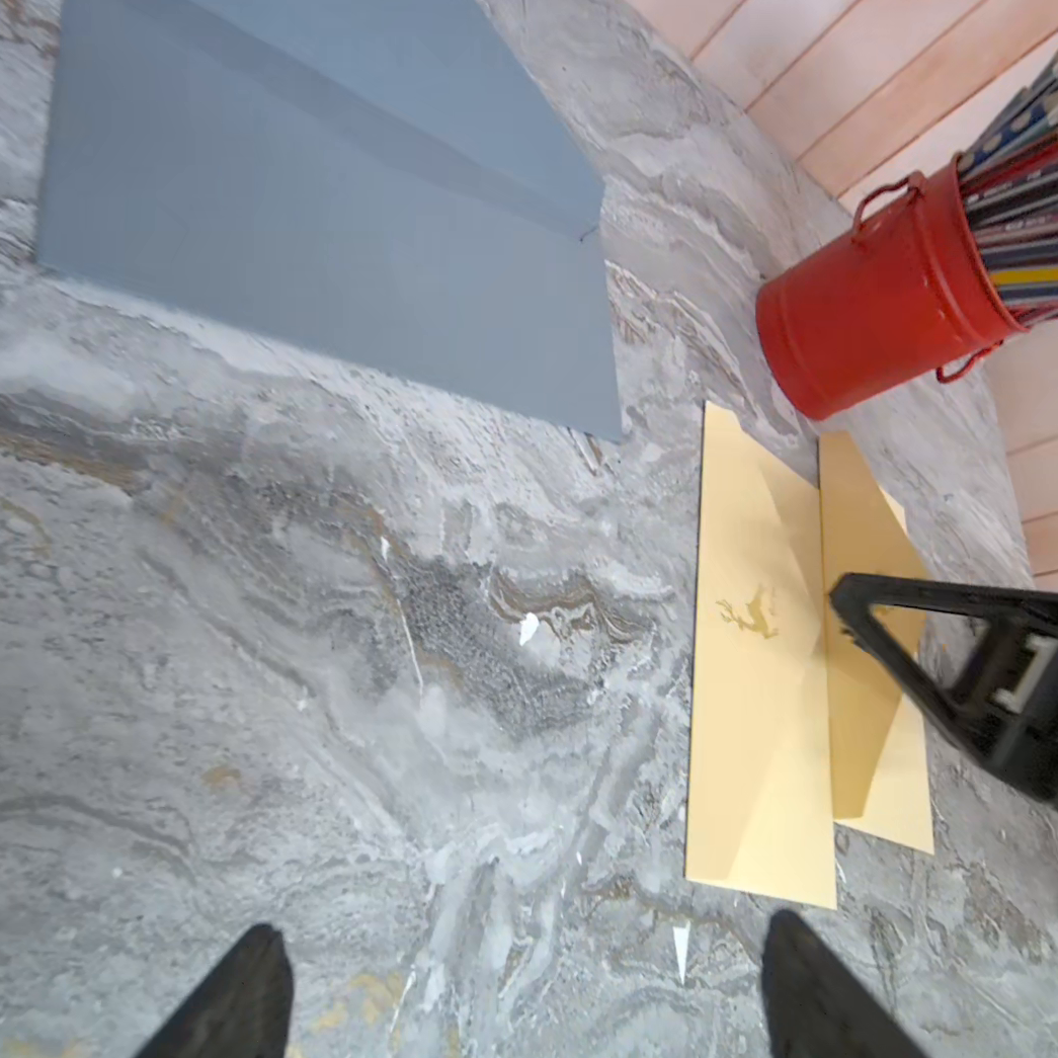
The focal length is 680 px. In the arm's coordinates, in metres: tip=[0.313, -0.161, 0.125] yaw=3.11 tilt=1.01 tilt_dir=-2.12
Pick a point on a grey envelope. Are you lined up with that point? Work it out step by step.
Grey envelope: at (319, 173)
Spot straight below the gripper: (268, 893)
Gap right in the image: about -0.014 m (as if seen from straight overhead; perspective puts the point's pixel right of the landing spot)
Gap up in the image: about 0.216 m
Image right, in the arm's axes = (cos(yaw), sin(yaw)) = (cos(3.11), sin(3.11)) = (-1.000, 0.032)
Image up, in the arm's axes = (-sin(yaw), cos(yaw)) = (-0.032, -1.000)
Move = gap right * image right + gap up * image up = -0.014 * (-1.000, 0.032) + 0.216 * (-0.032, -1.000) = (0.007, -0.216) m
New position = tip + move = (0.313, -0.161) + (0.007, -0.216) = (0.320, -0.377) m
Length of the move = sqrt(0.007^2 + (-0.216)^2) = 0.216 m
Lined up (within 0.02 m)? 0.216 >= 0.02, so no
